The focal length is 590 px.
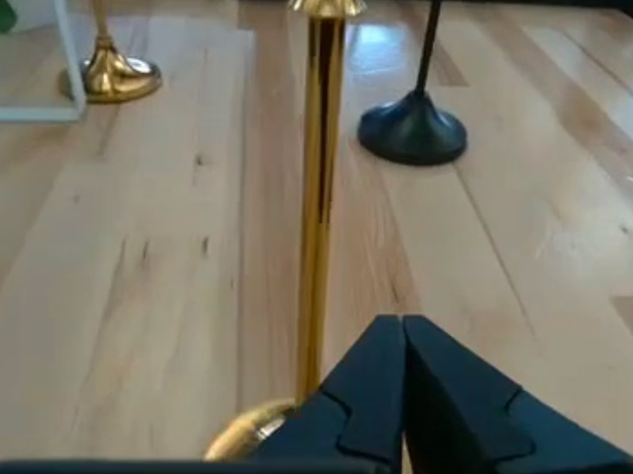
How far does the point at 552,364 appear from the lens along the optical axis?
0.237 m

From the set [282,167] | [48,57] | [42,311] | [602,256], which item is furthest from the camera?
[48,57]

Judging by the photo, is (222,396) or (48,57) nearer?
(222,396)

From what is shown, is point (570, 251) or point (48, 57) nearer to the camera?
point (570, 251)

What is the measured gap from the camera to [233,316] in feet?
0.831

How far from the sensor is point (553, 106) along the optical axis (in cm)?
42.7

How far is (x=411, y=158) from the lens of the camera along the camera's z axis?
1.142 ft

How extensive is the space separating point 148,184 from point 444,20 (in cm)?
37.4

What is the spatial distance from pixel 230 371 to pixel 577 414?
0.442 ft

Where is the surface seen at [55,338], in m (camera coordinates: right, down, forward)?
(-0.102, 0.040, 0.237)

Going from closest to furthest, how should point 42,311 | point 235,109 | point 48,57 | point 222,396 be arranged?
point 222,396
point 42,311
point 235,109
point 48,57

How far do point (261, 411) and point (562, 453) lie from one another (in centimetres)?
16.4

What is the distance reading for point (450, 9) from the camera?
0.595 m

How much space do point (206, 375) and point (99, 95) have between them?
24.1 cm

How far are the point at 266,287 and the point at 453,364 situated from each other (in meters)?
0.188

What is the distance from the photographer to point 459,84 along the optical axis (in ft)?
1.474

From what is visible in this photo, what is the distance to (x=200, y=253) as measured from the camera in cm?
28.2

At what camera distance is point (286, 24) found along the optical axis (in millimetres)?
533

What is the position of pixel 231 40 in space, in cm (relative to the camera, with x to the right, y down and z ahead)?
(-7.0, -16.4, 49.8)

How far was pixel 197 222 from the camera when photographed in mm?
298

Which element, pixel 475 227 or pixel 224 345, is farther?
pixel 475 227

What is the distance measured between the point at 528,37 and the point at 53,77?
408 millimetres

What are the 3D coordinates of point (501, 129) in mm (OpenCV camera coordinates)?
(125, -72, 391)
